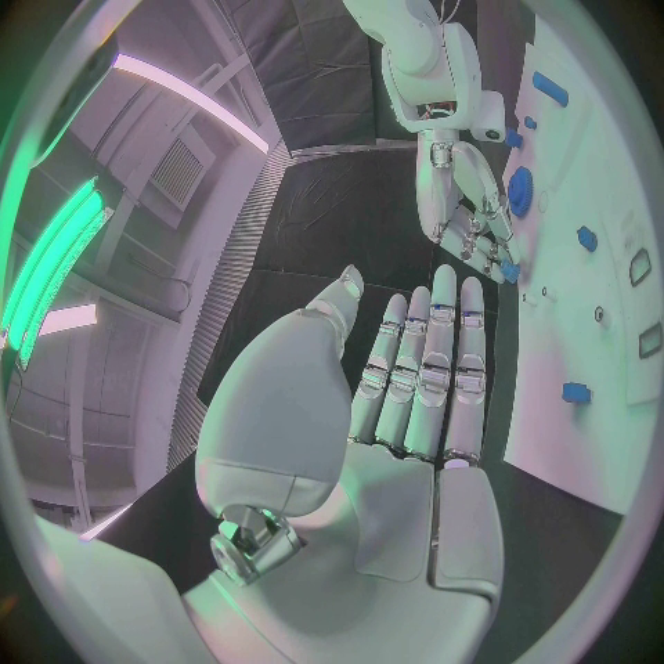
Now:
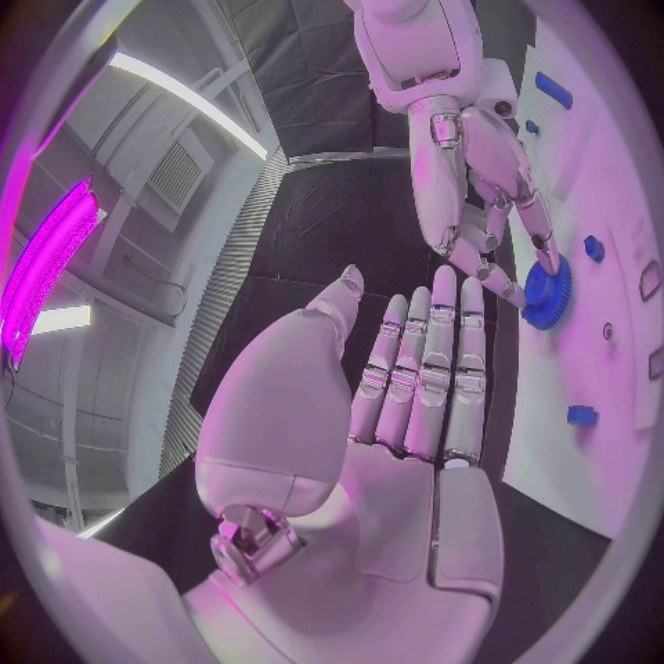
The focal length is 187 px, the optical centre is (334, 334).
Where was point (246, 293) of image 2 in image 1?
[251, 287]
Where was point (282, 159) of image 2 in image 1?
[285, 152]
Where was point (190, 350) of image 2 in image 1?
[196, 345]
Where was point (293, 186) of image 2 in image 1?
[296, 179]
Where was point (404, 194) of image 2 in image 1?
[407, 186]
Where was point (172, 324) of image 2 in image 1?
[177, 320]
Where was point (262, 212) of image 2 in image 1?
[265, 206]
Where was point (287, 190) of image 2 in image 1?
[289, 183]
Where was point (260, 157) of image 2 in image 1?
[262, 150]
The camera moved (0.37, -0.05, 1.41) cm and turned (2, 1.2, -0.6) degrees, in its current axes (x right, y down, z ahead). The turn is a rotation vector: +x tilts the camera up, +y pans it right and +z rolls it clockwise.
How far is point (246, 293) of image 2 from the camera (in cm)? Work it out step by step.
Same point in image 1: (251, 287)
Lens distortion: too large to triangulate
Depth by eye ≈ 99.3 cm
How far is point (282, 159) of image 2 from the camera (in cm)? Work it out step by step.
Same point in image 1: (285, 152)
Lens distortion: too large to triangulate
Depth by eye ≈ 137.6 cm
